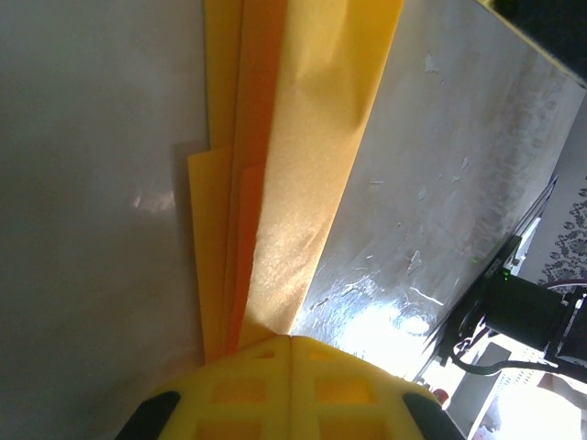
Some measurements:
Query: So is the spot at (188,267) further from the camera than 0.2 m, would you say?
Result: no
